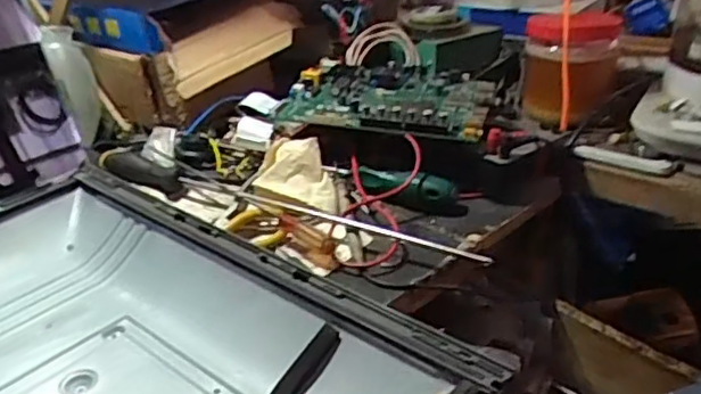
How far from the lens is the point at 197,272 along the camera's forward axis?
1.600ft

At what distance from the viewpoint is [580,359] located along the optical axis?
1.961 ft

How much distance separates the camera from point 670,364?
0.544m

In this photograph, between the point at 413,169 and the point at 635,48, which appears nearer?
the point at 413,169

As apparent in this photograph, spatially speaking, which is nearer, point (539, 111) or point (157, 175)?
point (157, 175)

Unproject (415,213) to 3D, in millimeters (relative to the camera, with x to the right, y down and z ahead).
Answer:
(57, 14, 600)

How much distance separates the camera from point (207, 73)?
2.406 feet

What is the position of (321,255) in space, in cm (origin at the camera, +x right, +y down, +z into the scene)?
(-2.3, 4.6, 53.8)

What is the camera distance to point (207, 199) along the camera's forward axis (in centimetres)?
63.1

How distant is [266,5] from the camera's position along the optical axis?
0.811 m

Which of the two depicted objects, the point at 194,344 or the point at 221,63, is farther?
the point at 221,63

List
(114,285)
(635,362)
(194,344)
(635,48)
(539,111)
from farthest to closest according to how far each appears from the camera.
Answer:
(635,48)
(539,111)
(635,362)
(114,285)
(194,344)

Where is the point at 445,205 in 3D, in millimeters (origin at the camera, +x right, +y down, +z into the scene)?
(83, 7, 604)

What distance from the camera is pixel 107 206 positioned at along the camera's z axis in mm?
568

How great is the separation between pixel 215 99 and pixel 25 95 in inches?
68.05

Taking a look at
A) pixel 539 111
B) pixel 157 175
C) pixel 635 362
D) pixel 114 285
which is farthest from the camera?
pixel 539 111

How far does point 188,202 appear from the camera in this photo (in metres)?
0.629

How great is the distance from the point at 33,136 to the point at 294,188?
201.1 cm

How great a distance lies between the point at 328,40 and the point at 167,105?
0.685 ft

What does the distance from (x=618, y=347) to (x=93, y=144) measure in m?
0.533

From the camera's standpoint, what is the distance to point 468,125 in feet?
2.030

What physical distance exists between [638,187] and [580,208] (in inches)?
10.42

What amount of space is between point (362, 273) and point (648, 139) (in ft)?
1.021
